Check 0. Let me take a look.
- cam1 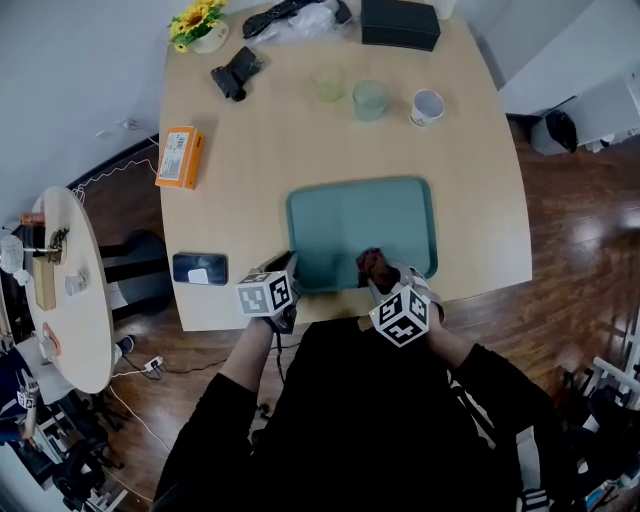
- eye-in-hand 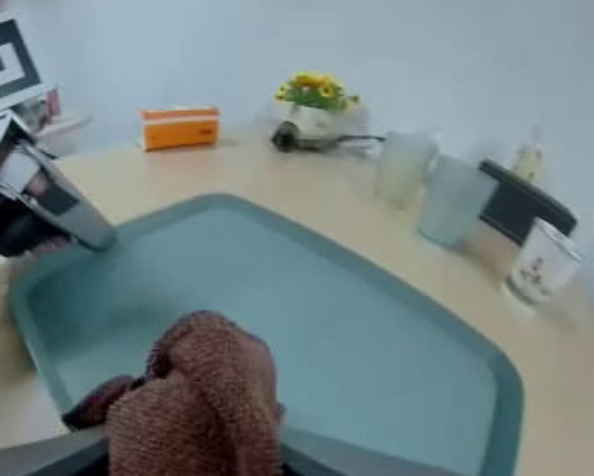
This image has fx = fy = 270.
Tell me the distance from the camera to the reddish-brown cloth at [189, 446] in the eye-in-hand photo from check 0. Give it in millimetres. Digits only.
60
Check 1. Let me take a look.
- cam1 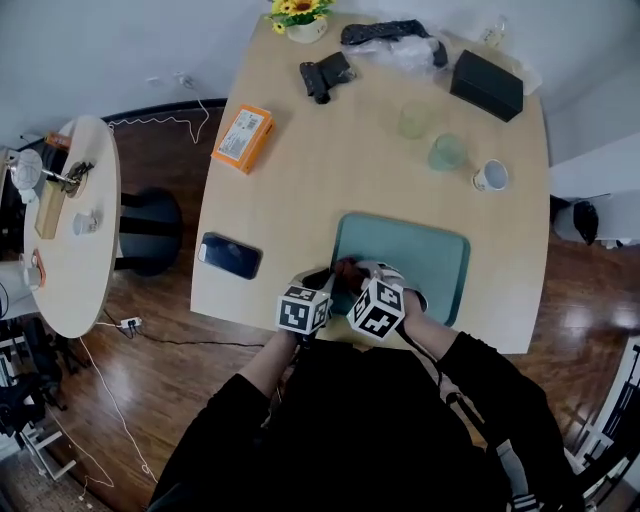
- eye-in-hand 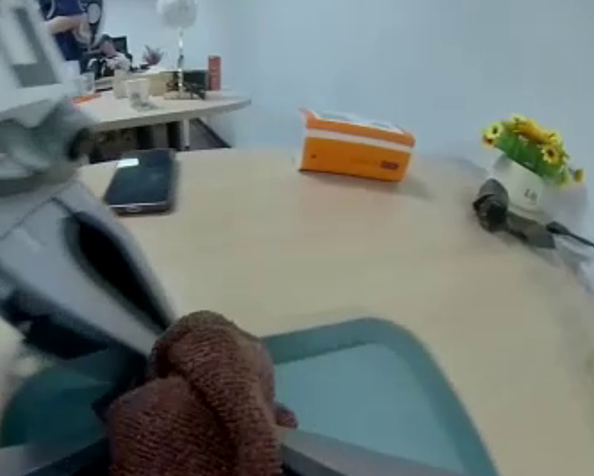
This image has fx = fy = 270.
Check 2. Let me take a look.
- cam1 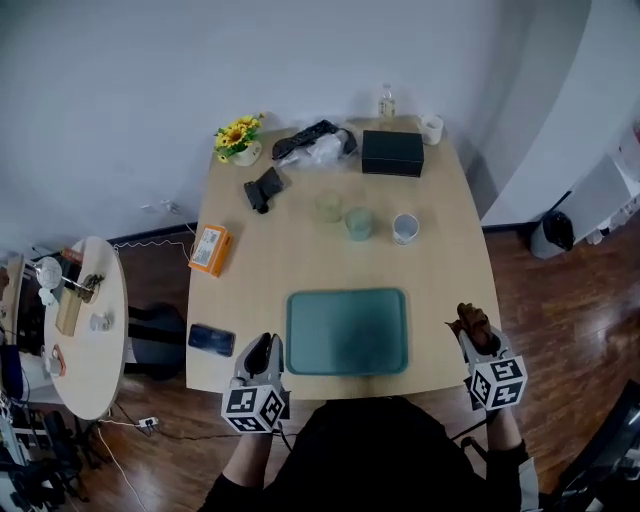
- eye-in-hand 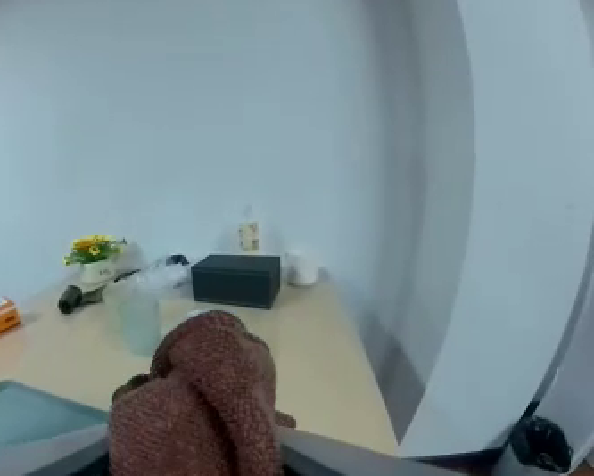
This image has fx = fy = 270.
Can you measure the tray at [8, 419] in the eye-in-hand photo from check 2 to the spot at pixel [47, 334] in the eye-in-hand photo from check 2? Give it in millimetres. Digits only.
290
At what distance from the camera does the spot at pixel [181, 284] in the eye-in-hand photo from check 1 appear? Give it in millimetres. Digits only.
178
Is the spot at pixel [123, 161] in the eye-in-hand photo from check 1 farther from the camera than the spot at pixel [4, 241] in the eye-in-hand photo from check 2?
nope
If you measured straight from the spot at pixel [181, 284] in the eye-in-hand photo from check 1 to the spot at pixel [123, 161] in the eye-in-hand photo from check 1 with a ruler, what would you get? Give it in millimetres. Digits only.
246
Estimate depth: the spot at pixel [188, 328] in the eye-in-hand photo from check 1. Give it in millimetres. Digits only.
86
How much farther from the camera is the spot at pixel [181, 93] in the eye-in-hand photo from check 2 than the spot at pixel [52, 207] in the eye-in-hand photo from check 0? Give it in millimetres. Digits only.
688
